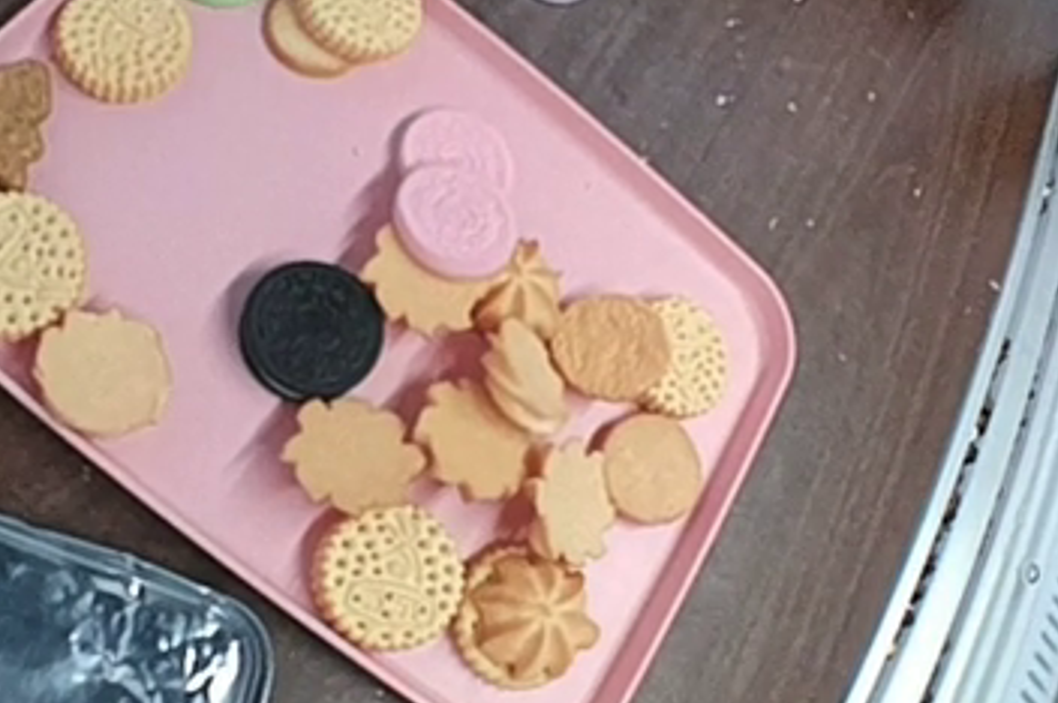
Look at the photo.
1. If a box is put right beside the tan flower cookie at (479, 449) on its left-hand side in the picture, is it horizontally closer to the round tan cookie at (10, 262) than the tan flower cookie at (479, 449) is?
yes
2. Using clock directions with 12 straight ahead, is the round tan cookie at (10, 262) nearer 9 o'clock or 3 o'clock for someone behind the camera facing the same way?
9 o'clock
